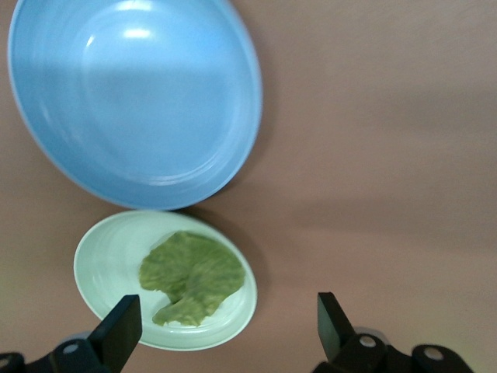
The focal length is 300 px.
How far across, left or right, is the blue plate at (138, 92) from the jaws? left 84 mm
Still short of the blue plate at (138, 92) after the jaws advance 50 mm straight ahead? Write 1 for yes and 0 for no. 1
